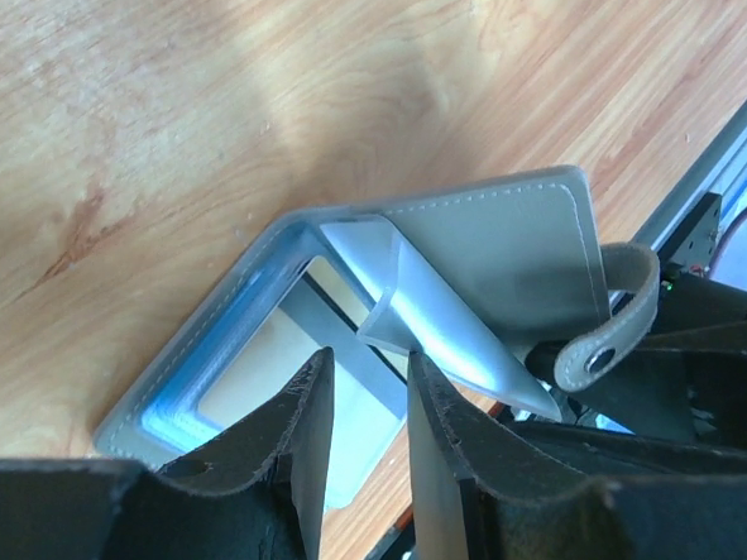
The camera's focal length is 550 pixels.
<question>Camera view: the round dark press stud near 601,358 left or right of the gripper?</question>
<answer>That's right.</answer>
